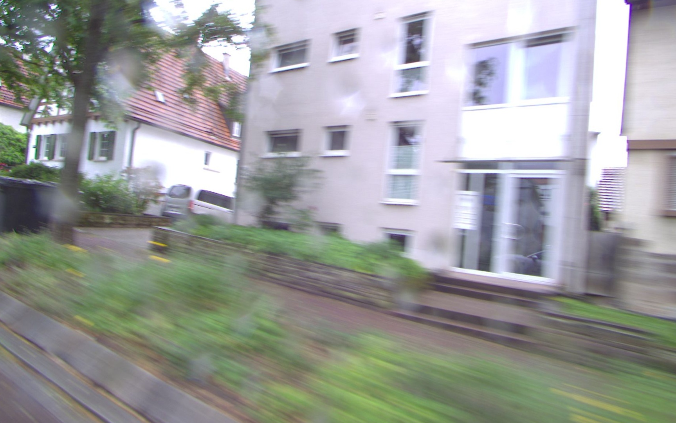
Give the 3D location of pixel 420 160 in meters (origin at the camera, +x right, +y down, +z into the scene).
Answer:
(2.06, -1.21, 9.67)

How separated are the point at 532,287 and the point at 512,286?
2.36 feet

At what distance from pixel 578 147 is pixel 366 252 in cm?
479

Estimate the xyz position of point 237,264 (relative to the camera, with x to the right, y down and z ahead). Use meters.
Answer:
(-2.11, 1.06, 8.05)

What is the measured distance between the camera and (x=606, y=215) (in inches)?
779

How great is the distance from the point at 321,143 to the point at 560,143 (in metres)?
6.08

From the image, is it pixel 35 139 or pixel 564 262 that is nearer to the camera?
pixel 564 262

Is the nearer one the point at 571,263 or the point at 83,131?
the point at 83,131

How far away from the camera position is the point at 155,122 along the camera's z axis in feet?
59.4

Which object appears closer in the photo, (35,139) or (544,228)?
(544,228)

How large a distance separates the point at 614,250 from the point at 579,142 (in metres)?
2.15

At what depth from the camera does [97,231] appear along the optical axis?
39.4 ft

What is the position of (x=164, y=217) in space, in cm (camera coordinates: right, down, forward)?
(-671, 24, 1484)

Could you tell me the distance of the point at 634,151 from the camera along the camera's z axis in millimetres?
7663

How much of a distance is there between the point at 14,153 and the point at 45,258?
2408 cm

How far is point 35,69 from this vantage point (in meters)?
14.6

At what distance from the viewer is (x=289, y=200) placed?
31.4 ft

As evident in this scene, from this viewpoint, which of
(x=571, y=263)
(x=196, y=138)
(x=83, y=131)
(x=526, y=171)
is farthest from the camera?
(x=196, y=138)

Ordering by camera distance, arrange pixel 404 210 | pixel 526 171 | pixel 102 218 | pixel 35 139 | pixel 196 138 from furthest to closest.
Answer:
1. pixel 35 139
2. pixel 196 138
3. pixel 102 218
4. pixel 404 210
5. pixel 526 171

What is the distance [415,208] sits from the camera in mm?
9627

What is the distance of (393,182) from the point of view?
10123 mm

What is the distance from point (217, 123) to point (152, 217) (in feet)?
32.1

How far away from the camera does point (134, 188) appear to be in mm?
15326
